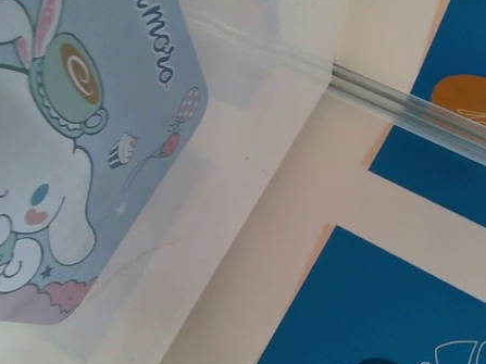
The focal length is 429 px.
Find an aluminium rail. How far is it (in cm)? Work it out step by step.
Position in the image: (459, 128)
Edges: (454, 152), (469, 120)
Size in pixels = sqrt((469 - 454)**2 + (152 - 120)**2) = 35 px
Actual size ~ 5.6 cm
Depth = focal length * actual size / size in pixels = 429 * 5.6 / 35 = 68.6 cm
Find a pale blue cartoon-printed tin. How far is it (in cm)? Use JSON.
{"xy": [2, 150], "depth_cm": 11.6}
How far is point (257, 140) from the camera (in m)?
0.54
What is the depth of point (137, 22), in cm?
13.6
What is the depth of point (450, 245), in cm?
69.2
